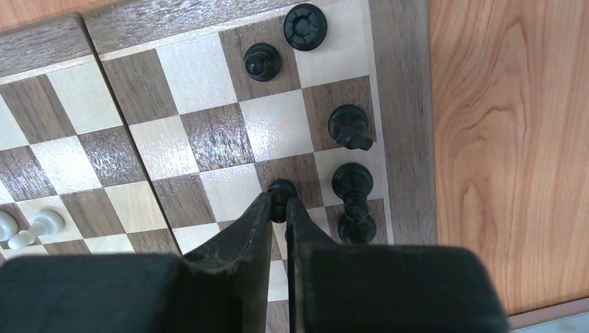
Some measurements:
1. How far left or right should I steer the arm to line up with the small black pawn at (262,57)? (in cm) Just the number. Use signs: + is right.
-0.6
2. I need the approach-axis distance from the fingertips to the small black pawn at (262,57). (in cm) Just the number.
3.0
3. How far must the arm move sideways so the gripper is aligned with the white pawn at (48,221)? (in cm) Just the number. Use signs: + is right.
-13.3
